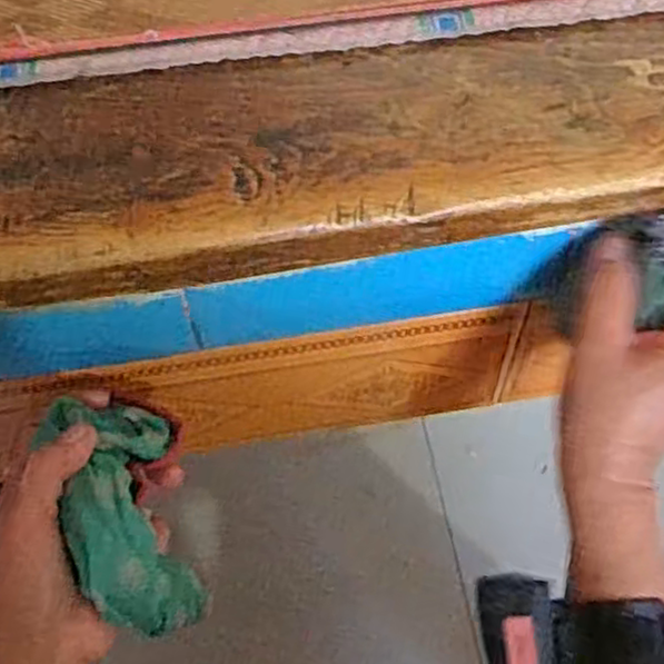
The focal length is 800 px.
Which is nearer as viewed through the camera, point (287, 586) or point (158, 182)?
point (158, 182)

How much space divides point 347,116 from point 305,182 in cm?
4.6

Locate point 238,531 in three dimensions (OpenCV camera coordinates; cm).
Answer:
(-10.9, 23.2, 93.3)

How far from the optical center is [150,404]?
47.2cm

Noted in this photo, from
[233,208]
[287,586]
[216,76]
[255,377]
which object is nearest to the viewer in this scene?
[233,208]

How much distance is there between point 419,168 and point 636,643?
0.771 feet

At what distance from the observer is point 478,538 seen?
996 millimetres

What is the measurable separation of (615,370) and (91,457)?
0.250m

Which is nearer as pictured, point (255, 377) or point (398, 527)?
point (255, 377)

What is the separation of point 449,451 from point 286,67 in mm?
699

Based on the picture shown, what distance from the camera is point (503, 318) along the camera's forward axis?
1.512 feet

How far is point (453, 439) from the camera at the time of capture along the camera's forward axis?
3.327 feet

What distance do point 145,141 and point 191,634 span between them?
26.02 inches

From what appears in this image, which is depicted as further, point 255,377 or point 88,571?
point 255,377

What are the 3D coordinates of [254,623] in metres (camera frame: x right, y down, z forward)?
(-0.088, 0.330, 0.906)

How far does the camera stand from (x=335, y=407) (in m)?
0.522

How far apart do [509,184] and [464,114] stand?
0.151 feet

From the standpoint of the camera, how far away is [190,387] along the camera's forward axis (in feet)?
1.547

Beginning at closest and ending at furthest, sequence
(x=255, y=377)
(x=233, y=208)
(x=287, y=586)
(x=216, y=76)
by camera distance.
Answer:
(x=233, y=208) → (x=216, y=76) → (x=255, y=377) → (x=287, y=586)

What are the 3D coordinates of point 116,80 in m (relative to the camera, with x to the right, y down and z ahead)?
(-0.106, -0.124, 0.396)

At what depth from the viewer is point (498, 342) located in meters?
0.489

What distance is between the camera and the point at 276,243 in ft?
1.156

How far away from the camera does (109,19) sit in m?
0.431
